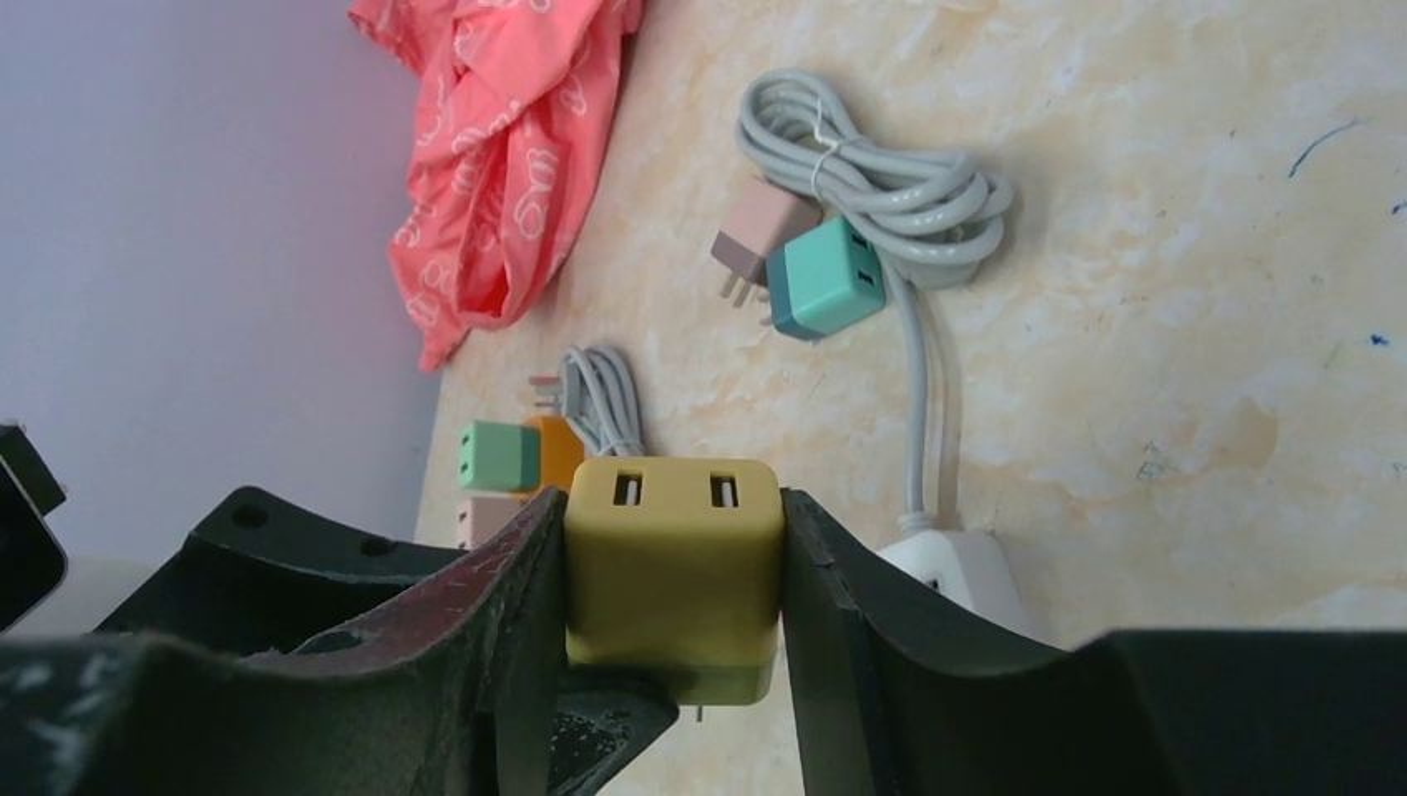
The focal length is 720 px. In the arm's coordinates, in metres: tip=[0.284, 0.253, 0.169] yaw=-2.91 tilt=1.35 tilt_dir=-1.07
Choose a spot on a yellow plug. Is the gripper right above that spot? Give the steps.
Yellow plug: pixel (672, 566)
Going straight down, the gripper lands at: (684, 501)
Gap right in the picture ≈ 0.014 m
Gap up in the picture ≈ -0.016 m
Picture right, in the arm's axes = (cos(yaw), sin(yaw)) = (cos(-2.91), sin(-2.91)) = (-0.973, -0.230)
Picture up, in the arm's axes = (-sin(yaw), cos(yaw)) = (0.230, -0.973)
Move = gap right × picture right + gap up × picture up = 0.014 × (-0.973, -0.230) + (-0.016) × (0.230, -0.973) = (-0.017, 0.012) m
Goal = tip + move = (0.284, 0.253) + (-0.017, 0.012) = (0.267, 0.265) m
Length of the move = √((-0.017)² + 0.012²) = 0.021 m
Lined up (within 0.02 m)? 0.021 ≥ 0.02, so no
